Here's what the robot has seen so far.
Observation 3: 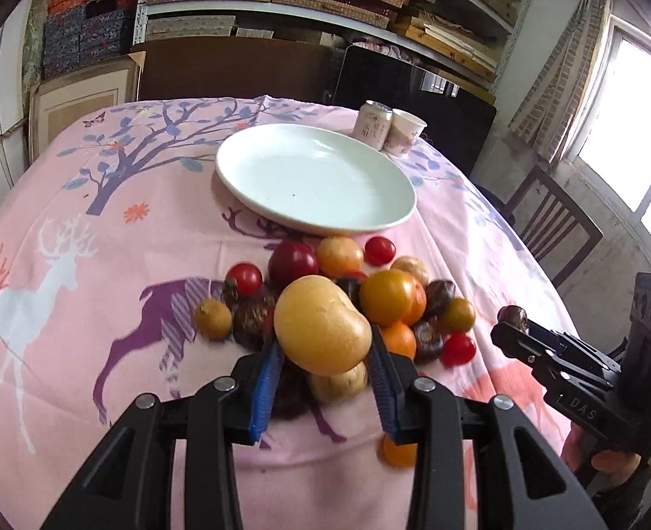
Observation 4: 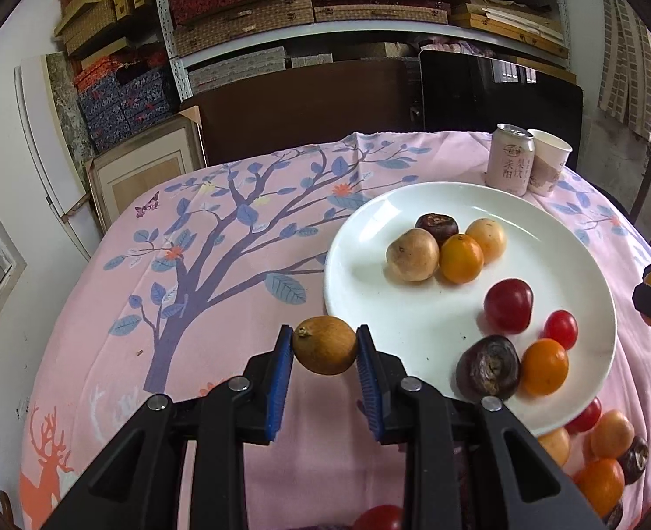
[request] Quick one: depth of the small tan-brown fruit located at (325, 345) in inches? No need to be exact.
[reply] I'd estimate 4 in.
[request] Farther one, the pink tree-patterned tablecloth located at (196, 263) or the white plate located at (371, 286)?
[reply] The pink tree-patterned tablecloth is deeper.
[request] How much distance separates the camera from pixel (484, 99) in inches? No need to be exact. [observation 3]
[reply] The camera is 46 in from pixel (484, 99).
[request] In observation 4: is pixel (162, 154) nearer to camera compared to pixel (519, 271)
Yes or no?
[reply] No
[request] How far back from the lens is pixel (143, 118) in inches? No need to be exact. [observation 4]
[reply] Approximately 35 in.
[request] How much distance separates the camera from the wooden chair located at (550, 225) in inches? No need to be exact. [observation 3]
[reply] 27 in or so.
